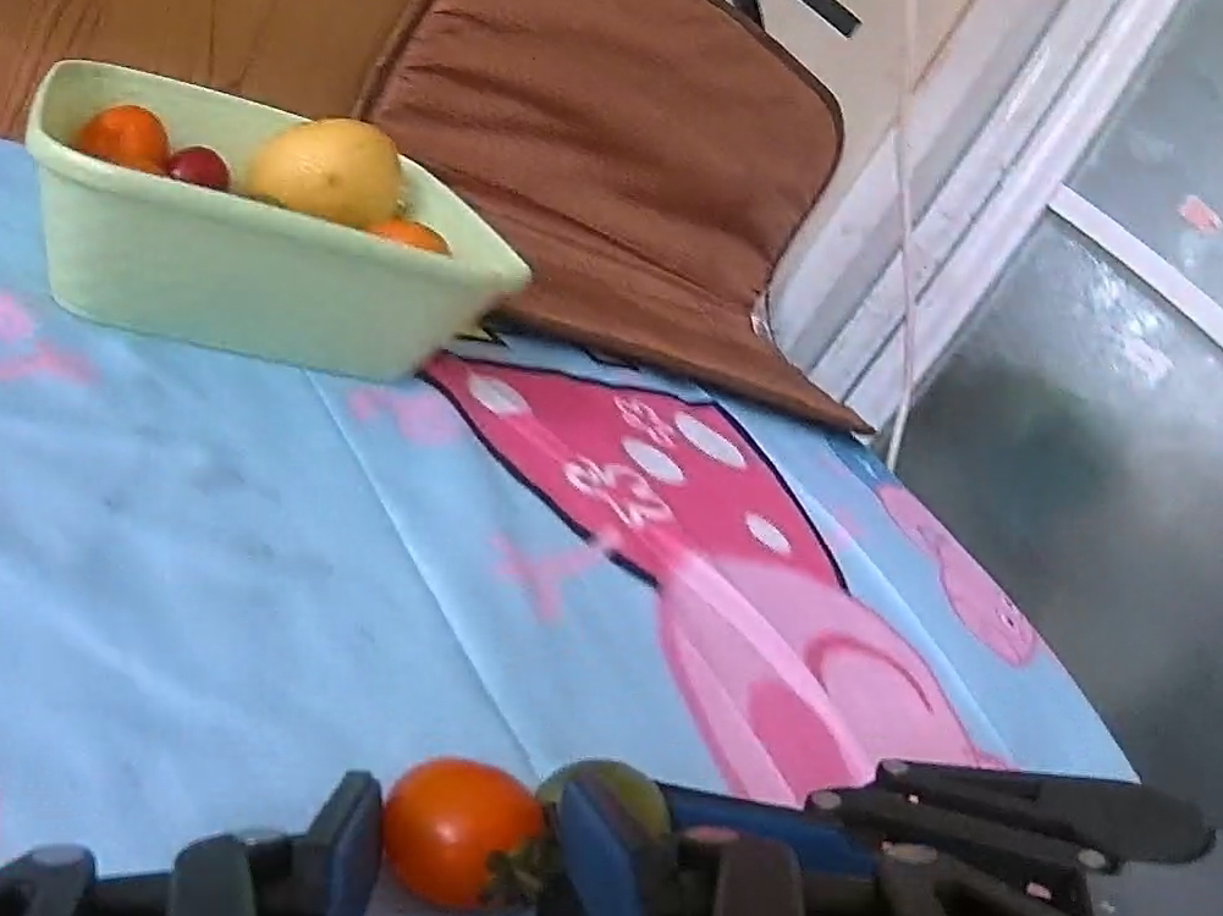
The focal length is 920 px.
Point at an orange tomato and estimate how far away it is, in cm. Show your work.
Pixel: (452, 821)
Opposite edges: (396, 783), (499, 863)
Size in pixels = √((499 - 396)² + (863 - 783)²) = 130 px
True size ≈ 2.3 cm
Distance from the camera = focal length · true size / size in pixels = 920 · 2.3 / 130 = 16.3 cm
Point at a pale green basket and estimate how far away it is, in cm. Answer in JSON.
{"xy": [147, 253], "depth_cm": 23.4}
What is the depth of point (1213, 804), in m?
0.463
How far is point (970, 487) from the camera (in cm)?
63.3
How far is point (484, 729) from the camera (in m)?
0.204
